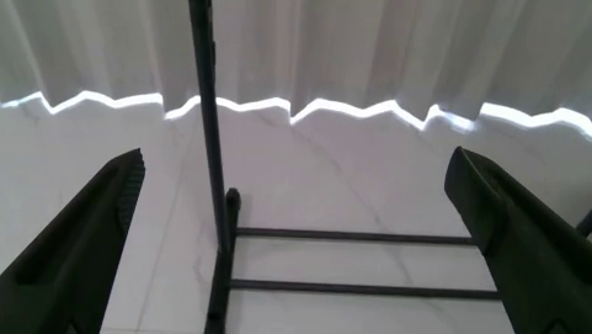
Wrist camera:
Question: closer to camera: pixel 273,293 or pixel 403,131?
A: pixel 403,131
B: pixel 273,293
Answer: B

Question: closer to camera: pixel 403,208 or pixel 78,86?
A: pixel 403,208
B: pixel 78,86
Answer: A

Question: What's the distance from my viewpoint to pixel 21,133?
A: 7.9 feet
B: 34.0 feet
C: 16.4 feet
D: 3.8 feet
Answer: D

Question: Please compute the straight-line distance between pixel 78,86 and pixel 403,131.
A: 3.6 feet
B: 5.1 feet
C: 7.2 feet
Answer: A

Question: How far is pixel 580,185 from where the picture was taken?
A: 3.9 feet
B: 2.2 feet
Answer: A

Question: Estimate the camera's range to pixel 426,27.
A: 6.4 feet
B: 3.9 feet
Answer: B

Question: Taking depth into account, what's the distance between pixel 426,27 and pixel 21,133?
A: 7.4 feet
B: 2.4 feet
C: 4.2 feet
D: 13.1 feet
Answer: C

